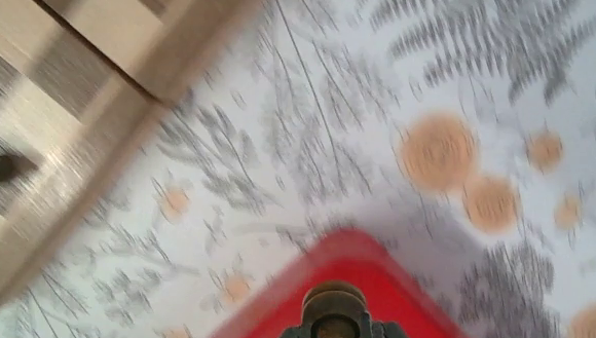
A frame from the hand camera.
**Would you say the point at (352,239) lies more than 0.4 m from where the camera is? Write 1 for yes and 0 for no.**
0

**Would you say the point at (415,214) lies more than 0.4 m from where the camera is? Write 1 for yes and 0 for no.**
0

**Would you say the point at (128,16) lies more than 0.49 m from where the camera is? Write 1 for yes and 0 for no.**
0

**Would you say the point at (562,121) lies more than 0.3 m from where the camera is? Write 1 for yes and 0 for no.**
0

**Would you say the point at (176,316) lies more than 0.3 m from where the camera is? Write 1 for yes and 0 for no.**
0

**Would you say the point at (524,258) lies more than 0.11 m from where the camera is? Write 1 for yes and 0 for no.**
1

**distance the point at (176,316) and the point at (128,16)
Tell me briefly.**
Estimated: 0.154 m.

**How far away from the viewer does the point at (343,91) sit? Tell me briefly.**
0.225 m from the camera.

